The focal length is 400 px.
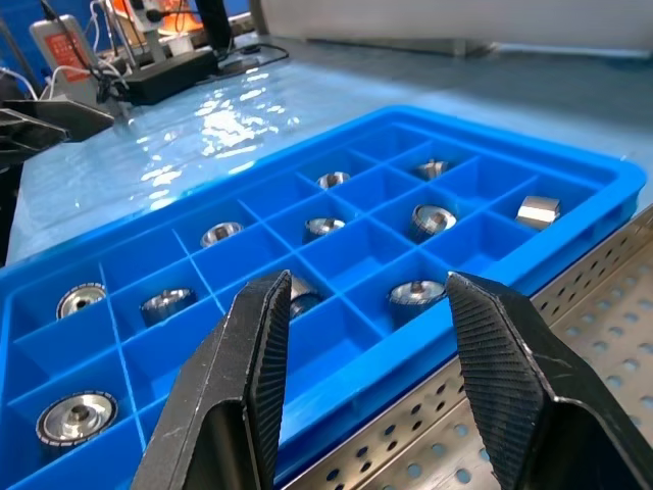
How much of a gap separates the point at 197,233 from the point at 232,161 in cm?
20.7

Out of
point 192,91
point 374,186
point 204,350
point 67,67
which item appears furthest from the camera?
point 192,91

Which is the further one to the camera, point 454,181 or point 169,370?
point 454,181

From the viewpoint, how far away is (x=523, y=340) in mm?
70

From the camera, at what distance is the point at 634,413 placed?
176 mm

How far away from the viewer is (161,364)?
221 mm

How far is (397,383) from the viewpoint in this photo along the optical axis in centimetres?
15.5

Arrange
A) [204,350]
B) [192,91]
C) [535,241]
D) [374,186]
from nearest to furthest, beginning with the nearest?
1. [204,350]
2. [535,241]
3. [374,186]
4. [192,91]

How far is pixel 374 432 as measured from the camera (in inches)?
6.01

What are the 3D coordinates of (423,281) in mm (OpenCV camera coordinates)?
(56, 18, 223)

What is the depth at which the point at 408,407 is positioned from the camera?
160 millimetres

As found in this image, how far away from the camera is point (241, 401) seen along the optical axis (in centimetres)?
6.0

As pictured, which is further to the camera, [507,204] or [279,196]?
[279,196]

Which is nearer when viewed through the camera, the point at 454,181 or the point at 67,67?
the point at 454,181

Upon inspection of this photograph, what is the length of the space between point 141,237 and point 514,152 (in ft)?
0.89

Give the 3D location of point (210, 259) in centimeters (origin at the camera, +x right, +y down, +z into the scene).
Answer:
(-7.5, 0.8, 26.6)

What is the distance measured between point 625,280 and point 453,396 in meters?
0.14

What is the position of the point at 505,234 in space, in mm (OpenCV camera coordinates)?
(110, -8, 240)

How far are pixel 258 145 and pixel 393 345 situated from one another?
0.42 metres

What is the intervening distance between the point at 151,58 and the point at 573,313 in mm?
1153

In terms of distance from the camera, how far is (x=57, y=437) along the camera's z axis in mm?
180

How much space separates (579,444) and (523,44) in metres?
0.69

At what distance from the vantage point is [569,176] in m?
0.25
